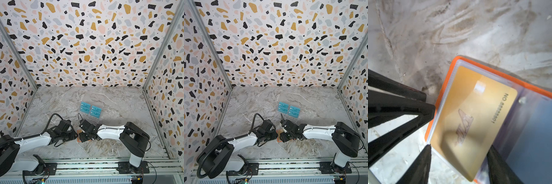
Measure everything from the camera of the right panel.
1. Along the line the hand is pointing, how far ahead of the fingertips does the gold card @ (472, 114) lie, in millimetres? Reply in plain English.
About 10 millimeters.
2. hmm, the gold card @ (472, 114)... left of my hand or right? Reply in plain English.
Right, no doubt.
